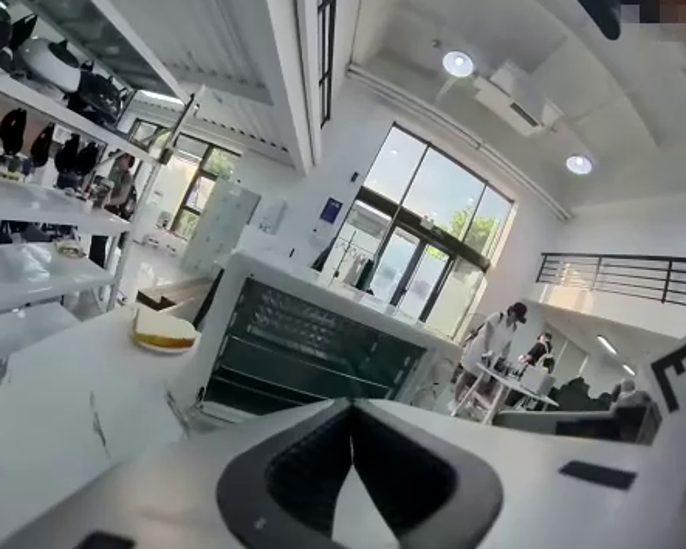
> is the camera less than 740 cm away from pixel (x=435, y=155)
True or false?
true
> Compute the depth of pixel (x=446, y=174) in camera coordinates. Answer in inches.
176.1 in
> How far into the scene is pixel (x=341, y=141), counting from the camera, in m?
4.154 m
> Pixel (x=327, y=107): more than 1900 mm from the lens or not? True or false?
true
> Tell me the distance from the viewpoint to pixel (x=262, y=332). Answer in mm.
337 mm
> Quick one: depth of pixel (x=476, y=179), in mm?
4519 mm
